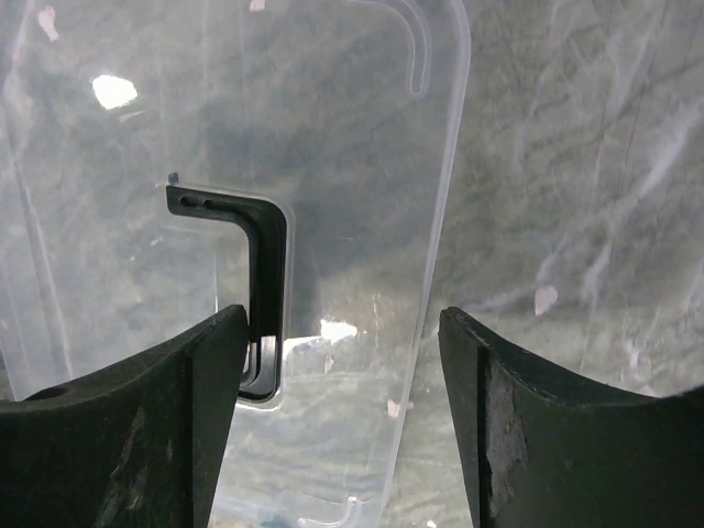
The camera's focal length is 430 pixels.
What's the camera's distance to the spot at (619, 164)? About 0.129 m
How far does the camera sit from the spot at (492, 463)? About 0.089 m
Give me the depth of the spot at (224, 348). About 0.122 m
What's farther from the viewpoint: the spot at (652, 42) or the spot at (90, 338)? The spot at (90, 338)
